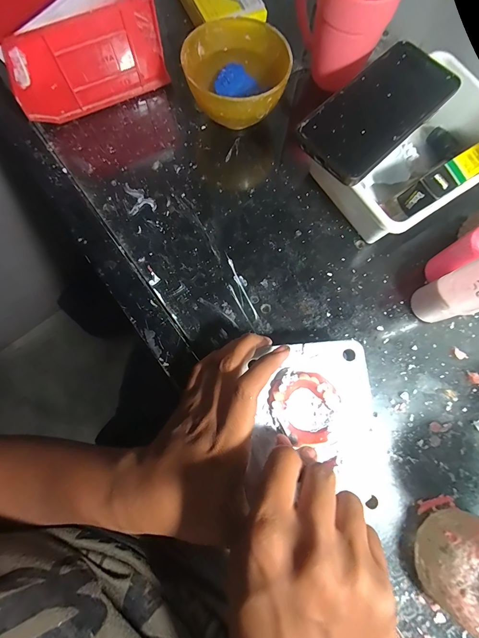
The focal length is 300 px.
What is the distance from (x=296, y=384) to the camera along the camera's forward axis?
25.2 cm

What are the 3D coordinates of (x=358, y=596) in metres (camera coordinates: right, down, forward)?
(0.057, 0.131, 0.143)

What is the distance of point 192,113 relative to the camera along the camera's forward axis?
0.360 meters

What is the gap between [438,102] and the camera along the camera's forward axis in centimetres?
28.3

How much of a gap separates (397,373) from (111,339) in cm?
94.1

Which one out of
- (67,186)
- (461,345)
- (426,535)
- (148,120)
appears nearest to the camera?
(426,535)

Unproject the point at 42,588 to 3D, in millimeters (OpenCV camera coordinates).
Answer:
(-131, 179, 200)

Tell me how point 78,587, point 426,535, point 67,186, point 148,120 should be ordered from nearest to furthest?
point 78,587
point 426,535
point 148,120
point 67,186

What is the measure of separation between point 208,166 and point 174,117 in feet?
0.260

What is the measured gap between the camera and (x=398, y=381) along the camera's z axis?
0.297 meters

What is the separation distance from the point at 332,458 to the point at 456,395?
151 mm

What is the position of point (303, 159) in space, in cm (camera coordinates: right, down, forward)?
(7.5, -18.7, 35.2)

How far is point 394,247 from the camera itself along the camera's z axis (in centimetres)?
33.2

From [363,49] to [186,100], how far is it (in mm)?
202

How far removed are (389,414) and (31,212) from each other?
77.2cm

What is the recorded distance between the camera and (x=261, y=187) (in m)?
0.342

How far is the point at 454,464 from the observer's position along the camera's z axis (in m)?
0.280

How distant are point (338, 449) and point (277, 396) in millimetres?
64

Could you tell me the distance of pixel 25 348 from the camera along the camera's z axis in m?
0.989

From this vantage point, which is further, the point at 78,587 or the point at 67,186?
the point at 67,186

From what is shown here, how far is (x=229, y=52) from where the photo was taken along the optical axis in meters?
0.328

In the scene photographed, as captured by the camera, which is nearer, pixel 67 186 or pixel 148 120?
pixel 148 120

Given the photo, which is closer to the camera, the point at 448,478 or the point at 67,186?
the point at 448,478
